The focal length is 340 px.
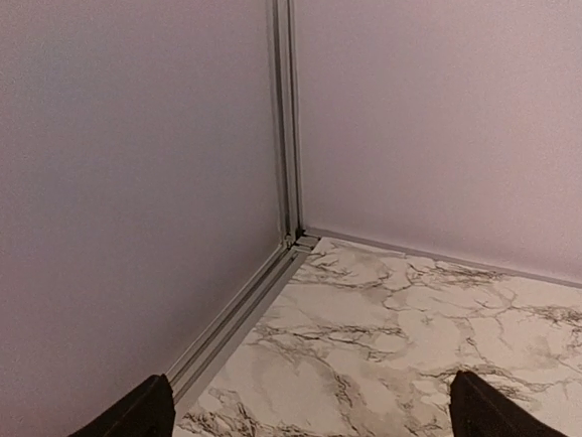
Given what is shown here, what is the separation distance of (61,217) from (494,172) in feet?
1.676

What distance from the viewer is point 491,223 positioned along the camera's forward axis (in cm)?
45.0

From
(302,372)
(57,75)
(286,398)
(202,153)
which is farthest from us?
(202,153)

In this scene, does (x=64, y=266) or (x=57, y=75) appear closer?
(x=57, y=75)

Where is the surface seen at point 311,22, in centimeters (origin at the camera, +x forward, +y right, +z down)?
(44.5, 2.7, -28.8)

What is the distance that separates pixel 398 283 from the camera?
0.446m

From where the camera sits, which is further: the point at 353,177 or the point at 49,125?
the point at 353,177

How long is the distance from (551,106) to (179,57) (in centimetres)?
45.8

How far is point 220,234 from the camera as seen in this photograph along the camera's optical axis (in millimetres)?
445

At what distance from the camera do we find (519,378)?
0.933 ft

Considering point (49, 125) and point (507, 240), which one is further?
point (507, 240)

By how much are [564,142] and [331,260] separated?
38.1 centimetres

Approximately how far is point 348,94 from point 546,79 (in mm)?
283

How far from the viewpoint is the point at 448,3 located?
1.138ft

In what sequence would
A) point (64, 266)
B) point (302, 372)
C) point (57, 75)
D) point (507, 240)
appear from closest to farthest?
point (57, 75), point (64, 266), point (302, 372), point (507, 240)

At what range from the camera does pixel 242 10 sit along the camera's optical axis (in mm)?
387

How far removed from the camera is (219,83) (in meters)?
0.386

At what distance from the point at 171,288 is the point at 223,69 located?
267mm

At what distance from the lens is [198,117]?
14.47 inches

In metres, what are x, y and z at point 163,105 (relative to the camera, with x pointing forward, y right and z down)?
(0.315, -0.129, -0.114)

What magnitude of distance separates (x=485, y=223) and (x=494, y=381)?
248mm

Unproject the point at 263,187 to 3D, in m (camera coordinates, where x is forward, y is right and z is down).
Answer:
(0.526, -0.043, -0.047)

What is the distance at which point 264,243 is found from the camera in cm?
55.7
